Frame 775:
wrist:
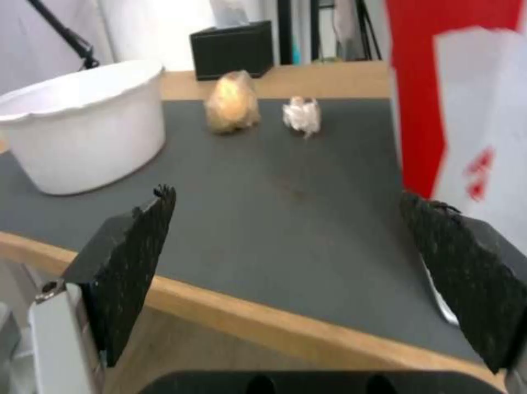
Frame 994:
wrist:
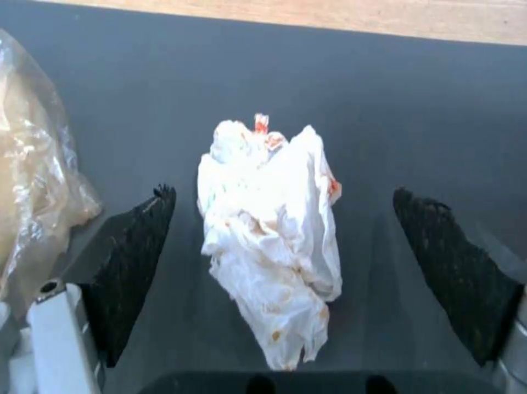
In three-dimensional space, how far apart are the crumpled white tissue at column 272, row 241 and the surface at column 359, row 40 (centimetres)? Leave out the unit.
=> 13.8
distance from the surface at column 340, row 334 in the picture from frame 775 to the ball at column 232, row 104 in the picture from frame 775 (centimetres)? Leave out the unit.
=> 31.3
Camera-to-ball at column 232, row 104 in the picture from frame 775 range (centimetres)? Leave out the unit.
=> 41.9
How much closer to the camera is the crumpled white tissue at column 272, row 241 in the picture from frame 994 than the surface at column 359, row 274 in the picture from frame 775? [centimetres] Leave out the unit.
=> 12.4
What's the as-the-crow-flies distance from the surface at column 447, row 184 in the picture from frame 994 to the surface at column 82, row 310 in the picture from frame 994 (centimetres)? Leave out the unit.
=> 16.1
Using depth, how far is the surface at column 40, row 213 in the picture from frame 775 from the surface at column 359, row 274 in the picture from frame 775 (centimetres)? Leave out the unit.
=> 38.1
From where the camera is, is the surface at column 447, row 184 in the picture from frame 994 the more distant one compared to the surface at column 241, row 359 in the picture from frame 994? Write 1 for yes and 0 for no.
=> 1
